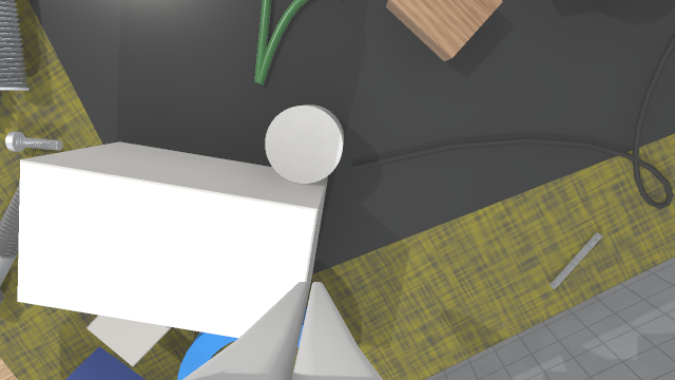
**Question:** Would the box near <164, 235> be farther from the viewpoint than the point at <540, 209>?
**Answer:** nope

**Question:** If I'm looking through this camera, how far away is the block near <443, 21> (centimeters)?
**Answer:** ~22.3 cm

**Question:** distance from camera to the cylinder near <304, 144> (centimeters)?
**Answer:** ~22.1 cm

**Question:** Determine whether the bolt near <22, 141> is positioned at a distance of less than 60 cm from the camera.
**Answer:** yep

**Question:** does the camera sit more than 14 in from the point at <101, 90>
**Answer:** nope

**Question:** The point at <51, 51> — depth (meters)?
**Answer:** ~0.253 m

